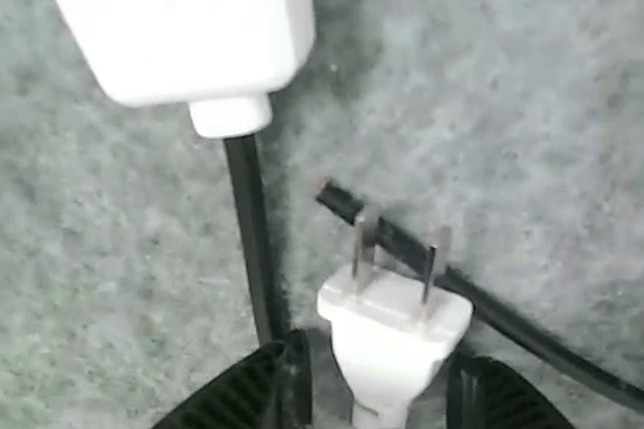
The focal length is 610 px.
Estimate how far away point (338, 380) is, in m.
0.128
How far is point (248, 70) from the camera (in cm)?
8.0
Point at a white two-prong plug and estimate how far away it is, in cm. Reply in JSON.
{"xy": [390, 323], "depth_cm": 10.7}
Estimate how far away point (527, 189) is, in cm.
9.7
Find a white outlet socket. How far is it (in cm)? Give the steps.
Location: (172, 11)
Edge pixels: (72, 33), (315, 33)
Size in pixels = 315 − 72 = 243 px
True size ≈ 3.1 cm
Distance = focal length × true size / size in pixels = 610 × 3.1 / 243 = 7.8 cm
